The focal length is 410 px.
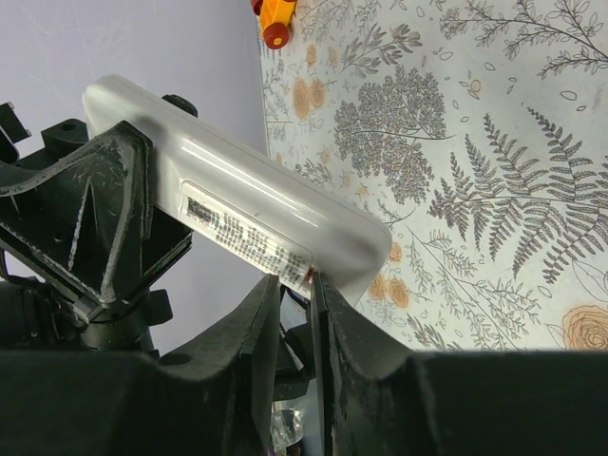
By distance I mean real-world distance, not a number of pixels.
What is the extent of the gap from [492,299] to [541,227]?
0.07 meters

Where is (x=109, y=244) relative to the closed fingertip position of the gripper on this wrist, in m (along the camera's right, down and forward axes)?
(-0.082, -0.013, 0.030)

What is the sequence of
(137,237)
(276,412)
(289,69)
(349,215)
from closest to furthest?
(349,215) → (137,237) → (289,69) → (276,412)

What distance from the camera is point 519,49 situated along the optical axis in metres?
0.22

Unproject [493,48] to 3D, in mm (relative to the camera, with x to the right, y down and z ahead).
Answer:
(108, -103, 236)

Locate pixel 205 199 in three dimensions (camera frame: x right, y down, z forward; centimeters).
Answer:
(-3.6, -1.0, 15.2)

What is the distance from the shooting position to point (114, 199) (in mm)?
160

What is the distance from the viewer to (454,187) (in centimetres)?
28.7

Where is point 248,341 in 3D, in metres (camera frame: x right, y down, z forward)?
(-0.012, 0.023, 0.085)

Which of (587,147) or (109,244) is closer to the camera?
(109,244)

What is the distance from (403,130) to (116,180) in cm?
23.2

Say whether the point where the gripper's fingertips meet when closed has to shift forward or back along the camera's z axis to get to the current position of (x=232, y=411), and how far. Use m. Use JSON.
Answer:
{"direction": "back", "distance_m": 0.092}

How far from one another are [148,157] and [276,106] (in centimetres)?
41.5

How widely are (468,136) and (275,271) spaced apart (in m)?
0.18

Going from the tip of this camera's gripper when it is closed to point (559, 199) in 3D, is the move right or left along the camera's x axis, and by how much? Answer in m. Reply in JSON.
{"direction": "right", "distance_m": 0.140}

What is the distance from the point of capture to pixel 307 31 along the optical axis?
42.4 centimetres

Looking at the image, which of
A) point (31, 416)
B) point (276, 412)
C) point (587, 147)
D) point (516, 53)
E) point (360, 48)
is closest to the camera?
point (31, 416)

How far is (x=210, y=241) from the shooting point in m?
0.71

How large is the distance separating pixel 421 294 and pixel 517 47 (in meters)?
0.20

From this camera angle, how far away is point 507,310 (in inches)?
10.54

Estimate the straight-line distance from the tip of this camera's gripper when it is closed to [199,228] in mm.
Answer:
44

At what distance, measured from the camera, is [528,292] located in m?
0.25

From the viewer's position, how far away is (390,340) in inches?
3.39

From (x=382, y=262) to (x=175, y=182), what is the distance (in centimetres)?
8.2

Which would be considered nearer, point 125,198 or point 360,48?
point 125,198

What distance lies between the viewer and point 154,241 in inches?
7.94

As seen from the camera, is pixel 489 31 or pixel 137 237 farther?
pixel 489 31
